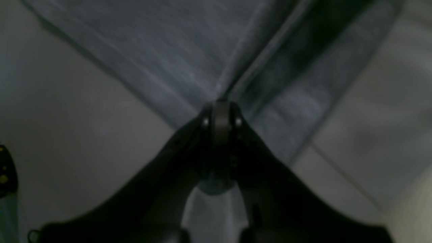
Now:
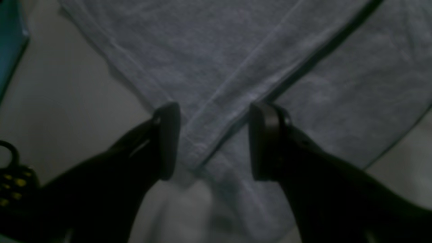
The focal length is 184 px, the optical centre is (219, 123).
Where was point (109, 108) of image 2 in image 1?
[46, 61]
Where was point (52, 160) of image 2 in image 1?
[8, 128]
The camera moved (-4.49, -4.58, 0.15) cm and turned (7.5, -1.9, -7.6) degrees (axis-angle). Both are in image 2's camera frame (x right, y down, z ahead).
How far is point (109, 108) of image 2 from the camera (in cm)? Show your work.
In image 1: (46, 61)
Lens distortion: small
With the camera's turn undone = (46, 61) rotated by (-7.5, 1.9, 7.6) degrees = (71, 68)
Disparity in y = 68 − 108 = -40 px
Pixels from centre = 68 − 123 = -55 px
Depth = (focal length × move down − pixels from centre × move ahead) / disparity = (184 × (-4.58) − (-55) × 0.15) / (-40) = (-842.72 − (-8.25)) / (-40) = -834.47 / (-40) = 20.9 cm
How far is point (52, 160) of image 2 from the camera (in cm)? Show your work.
In image 1: (8, 128)
Lens distortion: too large to triangulate
Depth ≈ 23.1 cm
